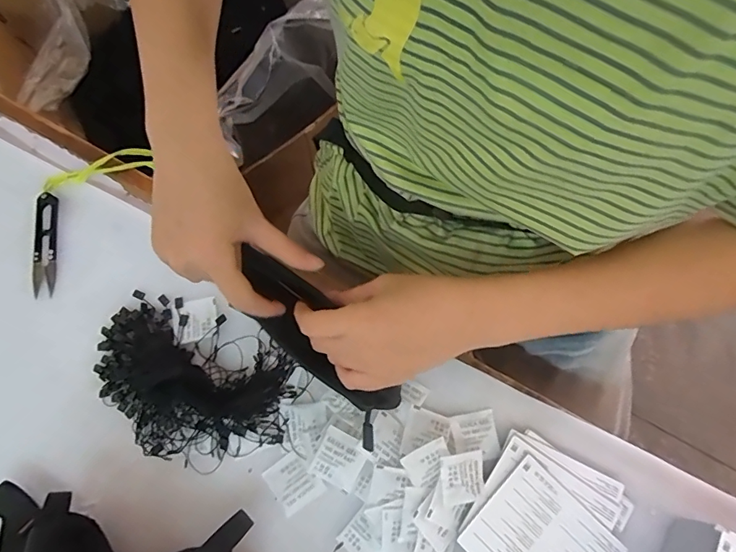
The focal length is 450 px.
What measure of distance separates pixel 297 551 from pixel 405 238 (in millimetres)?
273

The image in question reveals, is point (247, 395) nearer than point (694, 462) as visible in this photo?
Yes

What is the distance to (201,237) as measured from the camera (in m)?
0.295

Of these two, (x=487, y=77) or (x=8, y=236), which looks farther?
(x=8, y=236)

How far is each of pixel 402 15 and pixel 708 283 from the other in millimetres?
269

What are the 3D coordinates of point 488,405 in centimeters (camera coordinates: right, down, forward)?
(10.6, 11.4, 39.9)

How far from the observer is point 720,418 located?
48.80 inches

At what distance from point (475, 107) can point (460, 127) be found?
2.0 centimetres

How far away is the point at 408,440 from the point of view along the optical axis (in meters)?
0.380

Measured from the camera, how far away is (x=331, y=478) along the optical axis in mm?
365

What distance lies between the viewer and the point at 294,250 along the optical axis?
0.331 metres

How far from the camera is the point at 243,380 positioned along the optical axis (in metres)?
0.401

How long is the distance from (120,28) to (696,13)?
3.677 ft

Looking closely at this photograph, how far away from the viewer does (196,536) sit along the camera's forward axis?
37.3cm

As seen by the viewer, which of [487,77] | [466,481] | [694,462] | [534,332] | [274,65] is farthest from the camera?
[694,462]

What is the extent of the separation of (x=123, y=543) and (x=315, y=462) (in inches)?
6.57

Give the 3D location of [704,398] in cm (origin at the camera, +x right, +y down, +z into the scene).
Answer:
(94.7, 34.3, 127.2)

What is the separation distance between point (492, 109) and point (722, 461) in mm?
1372

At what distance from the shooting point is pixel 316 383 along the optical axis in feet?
1.321

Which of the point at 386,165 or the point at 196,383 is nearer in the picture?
the point at 386,165

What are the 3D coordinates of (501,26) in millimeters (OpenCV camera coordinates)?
(63, -117, 212)

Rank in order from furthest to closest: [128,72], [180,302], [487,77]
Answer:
[128,72], [180,302], [487,77]

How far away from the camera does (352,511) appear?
1.227 ft
